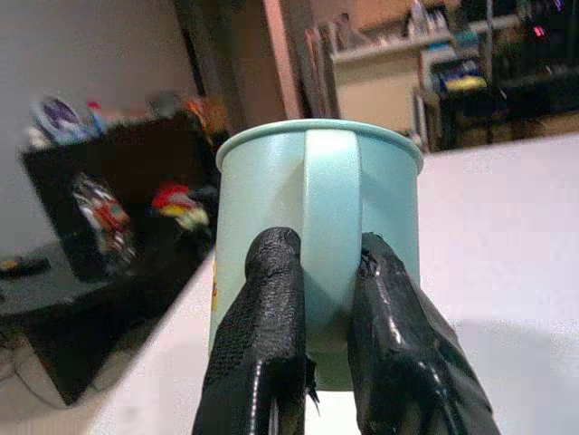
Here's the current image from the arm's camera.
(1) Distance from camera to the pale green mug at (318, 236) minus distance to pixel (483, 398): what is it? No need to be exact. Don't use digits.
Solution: two centimetres
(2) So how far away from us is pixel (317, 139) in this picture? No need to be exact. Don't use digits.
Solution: nine centimetres
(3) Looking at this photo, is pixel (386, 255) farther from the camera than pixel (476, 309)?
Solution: no
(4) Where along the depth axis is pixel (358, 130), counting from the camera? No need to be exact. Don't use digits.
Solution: ten centimetres
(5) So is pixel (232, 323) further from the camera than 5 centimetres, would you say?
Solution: yes
